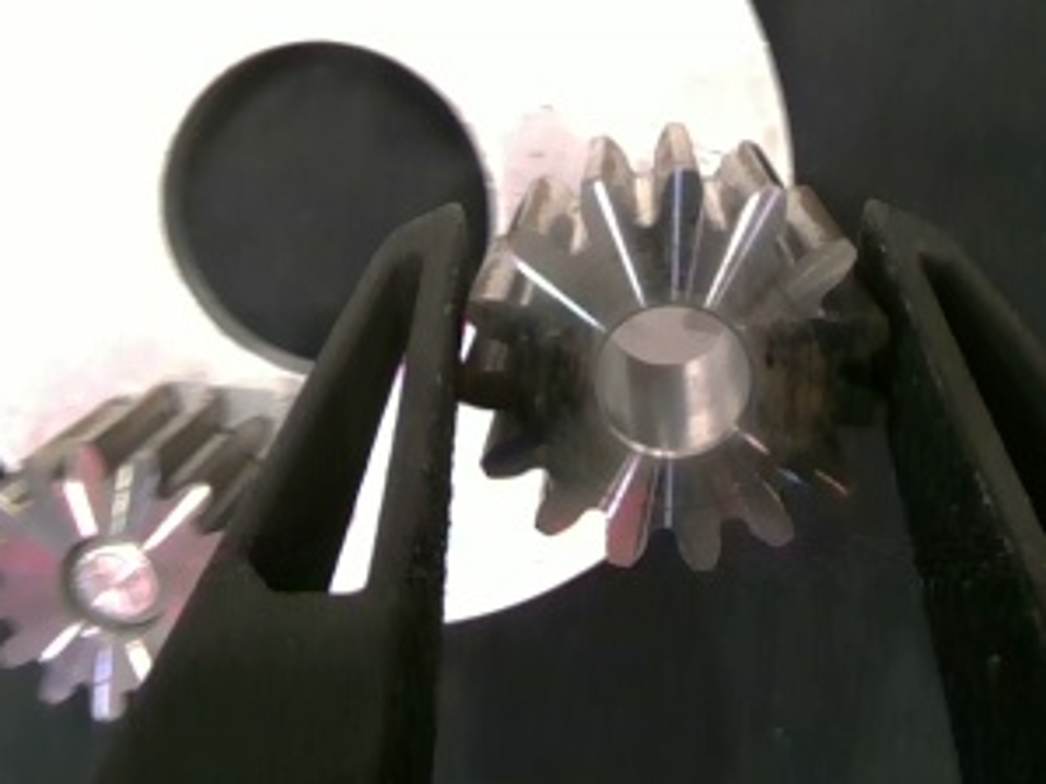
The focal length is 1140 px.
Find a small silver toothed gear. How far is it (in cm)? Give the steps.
Position in the image: (106, 516)
Endpoints: (24, 664), (170, 389)
Apparent size = √((170 - 24)² + (664 - 389)²) = 311 px
Actual size ≈ 4.3 cm
Depth = focal length × actual size / apparent size = 1140 × 4.3 / 311 = 15.8 cm
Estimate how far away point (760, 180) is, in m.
0.109
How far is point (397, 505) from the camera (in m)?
0.082
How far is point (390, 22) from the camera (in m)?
0.161
